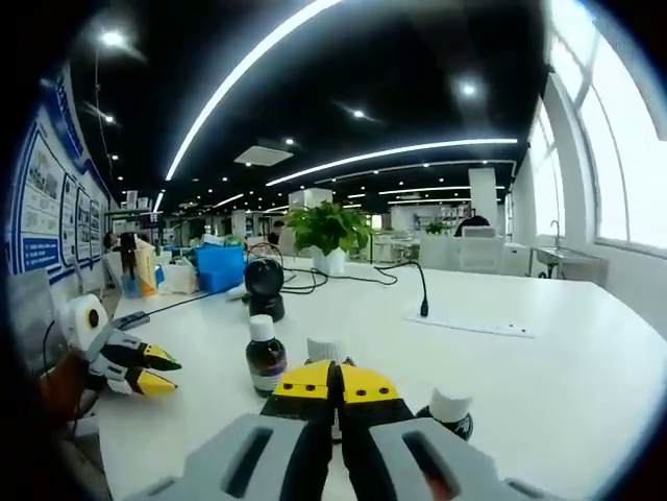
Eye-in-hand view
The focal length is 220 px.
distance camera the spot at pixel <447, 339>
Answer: Around 346 mm
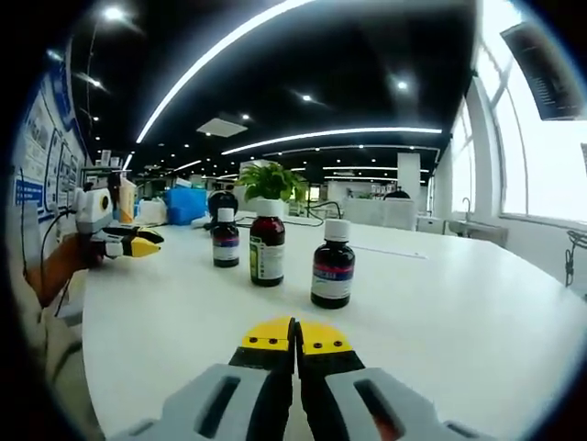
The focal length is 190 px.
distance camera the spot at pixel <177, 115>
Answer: Around 3204 mm
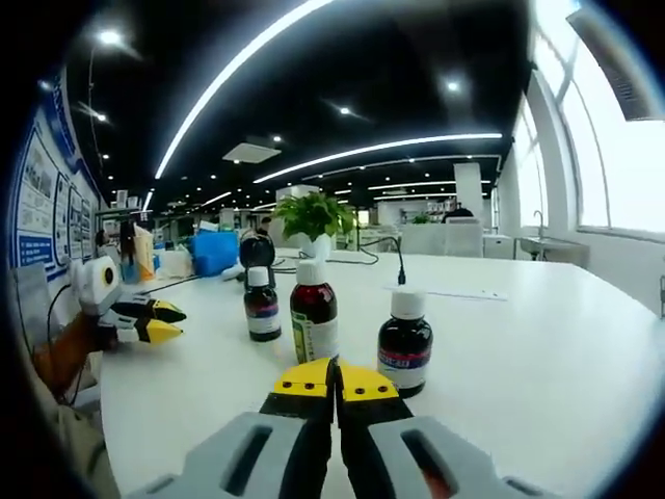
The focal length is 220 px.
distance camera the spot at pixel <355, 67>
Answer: Around 1936 mm
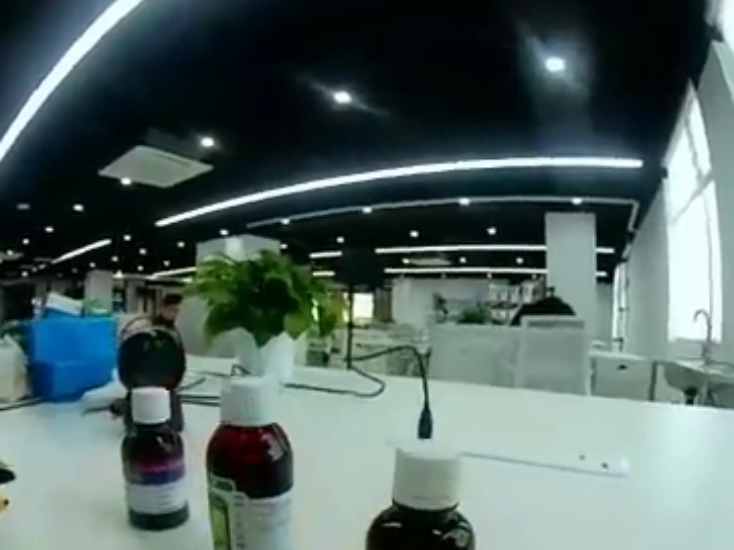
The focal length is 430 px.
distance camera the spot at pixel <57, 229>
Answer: Around 5329 mm
